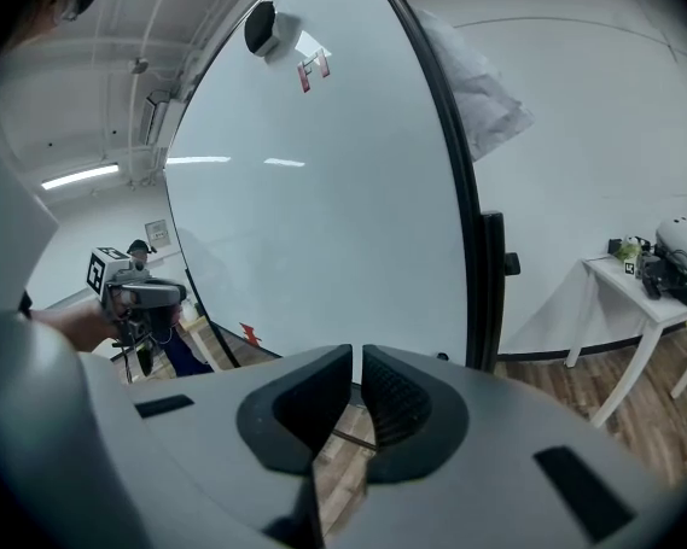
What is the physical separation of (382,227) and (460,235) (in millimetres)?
90

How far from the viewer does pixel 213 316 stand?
2.819 ft

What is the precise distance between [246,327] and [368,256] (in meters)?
0.559

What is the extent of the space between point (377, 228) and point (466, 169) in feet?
0.388

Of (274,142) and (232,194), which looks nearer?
(274,142)

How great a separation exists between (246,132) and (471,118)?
0.368 metres

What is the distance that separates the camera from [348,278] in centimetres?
26.8

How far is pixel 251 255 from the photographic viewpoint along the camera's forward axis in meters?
0.394

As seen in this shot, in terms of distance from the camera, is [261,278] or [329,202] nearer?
[329,202]

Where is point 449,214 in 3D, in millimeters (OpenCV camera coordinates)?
(110, -62, 165)

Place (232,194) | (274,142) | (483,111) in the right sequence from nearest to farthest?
(483,111)
(274,142)
(232,194)

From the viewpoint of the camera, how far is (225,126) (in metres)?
0.294

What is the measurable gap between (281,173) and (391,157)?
17.8 centimetres

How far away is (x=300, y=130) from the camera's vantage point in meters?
0.213

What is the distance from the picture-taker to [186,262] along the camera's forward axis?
0.833m

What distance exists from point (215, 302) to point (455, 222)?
899 millimetres

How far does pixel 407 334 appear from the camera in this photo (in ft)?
0.825

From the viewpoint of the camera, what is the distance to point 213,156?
356mm

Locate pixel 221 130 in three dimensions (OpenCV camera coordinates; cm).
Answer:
(-28.9, -32.3, 30.6)

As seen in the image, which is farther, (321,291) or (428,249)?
(321,291)

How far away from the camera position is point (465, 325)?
19.9 centimetres

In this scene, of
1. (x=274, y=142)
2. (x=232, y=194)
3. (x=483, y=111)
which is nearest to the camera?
(x=483, y=111)

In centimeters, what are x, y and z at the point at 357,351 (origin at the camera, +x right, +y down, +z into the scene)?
(2.6, 14.3, 32.5)
